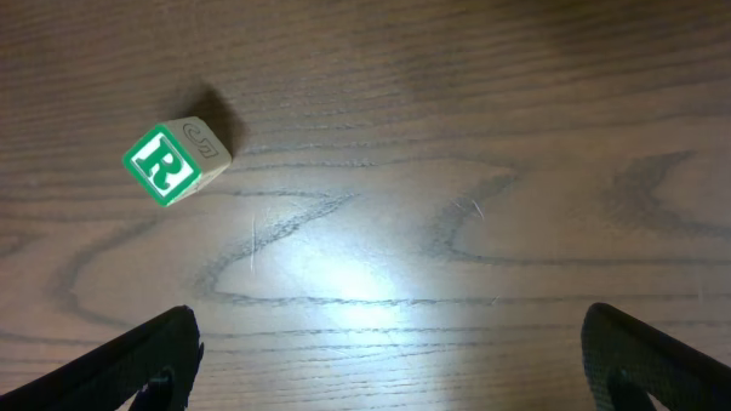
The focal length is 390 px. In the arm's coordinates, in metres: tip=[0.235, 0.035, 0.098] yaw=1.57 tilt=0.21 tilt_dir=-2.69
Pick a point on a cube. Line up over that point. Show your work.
Cube: pixel (178, 157)
Spot straight below the gripper: (405, 207)
Error right in the picture: about -0.101 m
Error up in the picture: about 0.029 m
Picture right, in the arm's axes = (cos(yaw), sin(yaw)) = (cos(1.57), sin(1.57)) = (0.001, 1.000)
Picture up, in the arm's axes = (-sin(yaw), cos(yaw)) = (-1.000, 0.001)
Move = error right * picture right + error up * picture up = -0.101 * (0.001, 1.000) + 0.029 * (-1.000, 0.001) = (-0.029, -0.101) m
Target = tip + move = (0.235, 0.035) + (-0.029, -0.101) = (0.206, -0.066) m
Length of the move = sqrt((-0.029)^2 + (-0.101)^2) = 0.105 m
Lined up before moving (within 0.02 m)? 0.105 >= 0.02, so no
